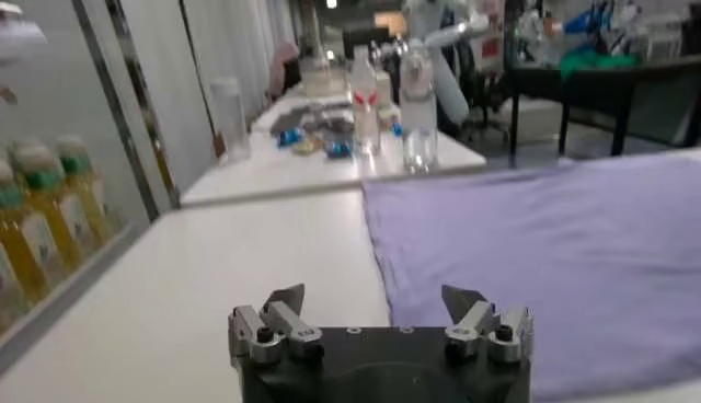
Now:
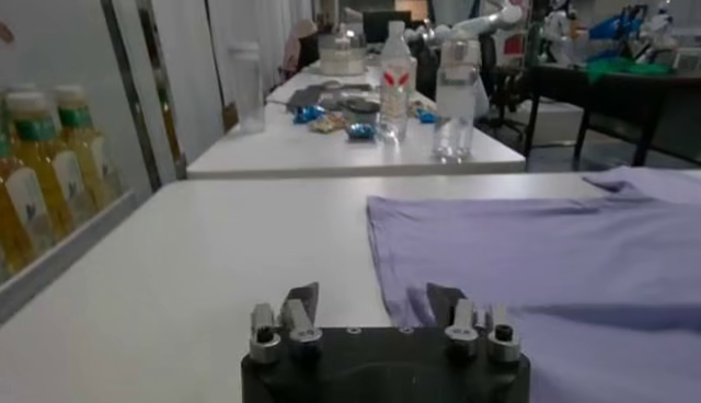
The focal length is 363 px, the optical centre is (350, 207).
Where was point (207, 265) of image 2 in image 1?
[202, 282]
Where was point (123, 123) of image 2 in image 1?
[118, 161]
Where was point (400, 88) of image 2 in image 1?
[368, 107]
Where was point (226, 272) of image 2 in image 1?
[218, 285]
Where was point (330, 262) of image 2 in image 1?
[307, 269]
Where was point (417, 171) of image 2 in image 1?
[390, 181]
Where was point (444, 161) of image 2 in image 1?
[413, 171]
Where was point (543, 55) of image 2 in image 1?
[521, 54]
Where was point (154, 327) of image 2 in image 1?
[160, 336]
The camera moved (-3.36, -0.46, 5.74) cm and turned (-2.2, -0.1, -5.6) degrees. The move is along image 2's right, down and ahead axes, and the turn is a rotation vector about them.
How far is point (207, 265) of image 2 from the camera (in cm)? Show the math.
In image 1: (202, 282)
Lens distortion: small
With the camera's turn undone = (202, 282) rotated by (2.2, 0.1, 5.6) degrees = (198, 253)
Shift in y = 253 - 265 = -12 px
Pixels from centre = 253 - 207 = 46 px
Depth = (focal length · move down - pixels from centre · move ahead) / shift = (363 · (-0.46) - 46 · 5.74) / (-12) = (-166.98 - 264.04) / (-12) = -431.02 / (-12) = 35.9 cm
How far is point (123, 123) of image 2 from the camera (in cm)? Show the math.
In image 1: (118, 161)
Lens distortion: small
With the camera's turn undone = (118, 161) rotated by (2.2, 0.1, 5.6) degrees = (124, 124)
Shift in x = 124 - 123 = 1 px, too small to triangulate
Estimated depth ≈ 161.4 cm
